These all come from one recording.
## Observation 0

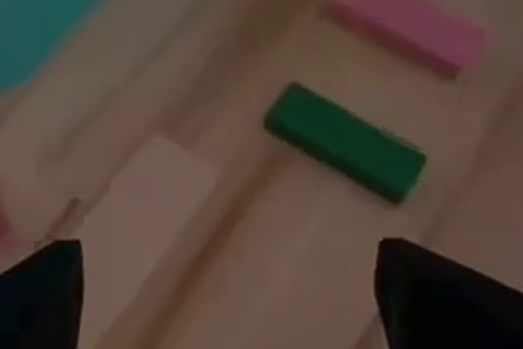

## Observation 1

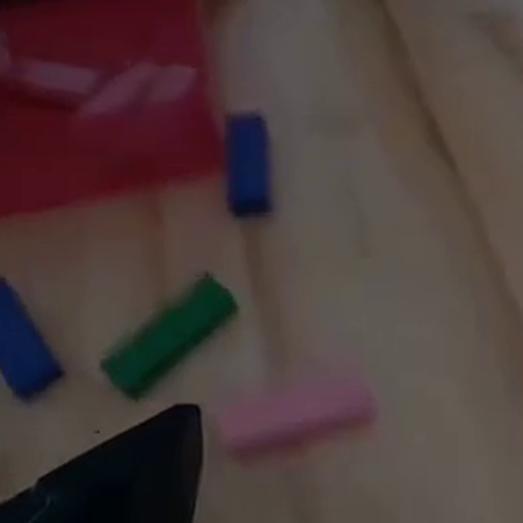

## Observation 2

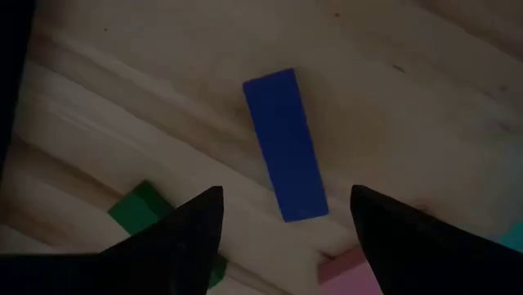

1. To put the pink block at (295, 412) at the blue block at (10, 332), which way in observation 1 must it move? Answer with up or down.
Up
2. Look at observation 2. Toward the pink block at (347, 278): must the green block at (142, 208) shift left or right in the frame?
Right
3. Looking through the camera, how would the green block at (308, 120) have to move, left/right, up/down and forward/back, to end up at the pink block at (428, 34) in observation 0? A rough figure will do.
Right 7 cm, up 4 cm, forward 2 cm
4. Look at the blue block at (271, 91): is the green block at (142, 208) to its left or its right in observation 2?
Left
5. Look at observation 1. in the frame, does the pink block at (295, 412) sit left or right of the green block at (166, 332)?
Right
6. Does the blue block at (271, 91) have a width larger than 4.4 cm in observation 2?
Nope
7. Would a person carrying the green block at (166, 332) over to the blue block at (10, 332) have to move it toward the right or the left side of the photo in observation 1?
Left
